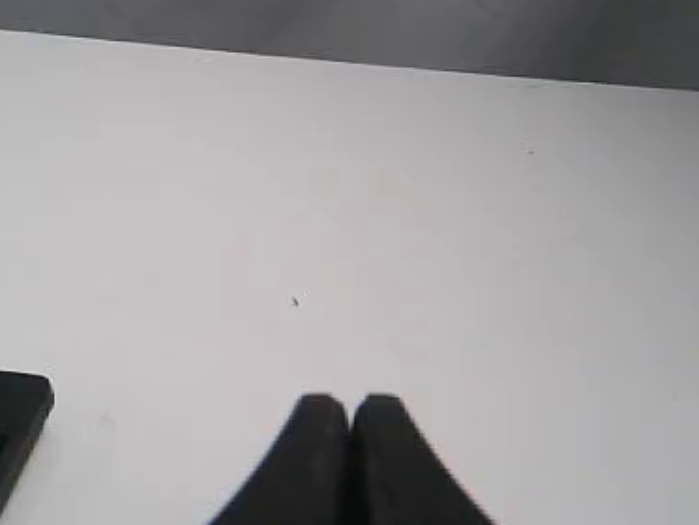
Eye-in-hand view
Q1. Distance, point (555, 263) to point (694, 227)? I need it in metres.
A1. 0.099 m.

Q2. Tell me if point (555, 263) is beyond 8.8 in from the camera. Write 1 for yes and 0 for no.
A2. 1

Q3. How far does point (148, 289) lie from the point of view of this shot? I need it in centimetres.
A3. 43.1 cm.

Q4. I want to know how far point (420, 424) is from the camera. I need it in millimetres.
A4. 374 mm.

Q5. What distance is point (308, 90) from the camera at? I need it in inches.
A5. 24.9 in.

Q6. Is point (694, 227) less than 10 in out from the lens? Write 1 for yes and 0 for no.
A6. 0

